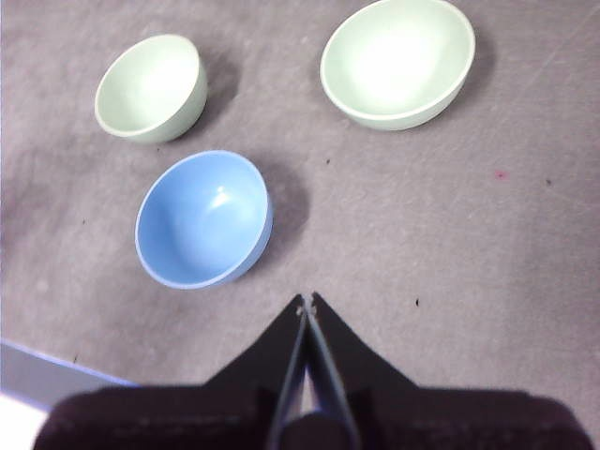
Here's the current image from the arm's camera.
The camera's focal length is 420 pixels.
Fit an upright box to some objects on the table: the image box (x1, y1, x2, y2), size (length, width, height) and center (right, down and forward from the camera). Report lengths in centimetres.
blue bowl: [135, 150, 273, 289]; [13.8, 13.1, 5.1]; [-8.5, 0.0, 41.7] cm

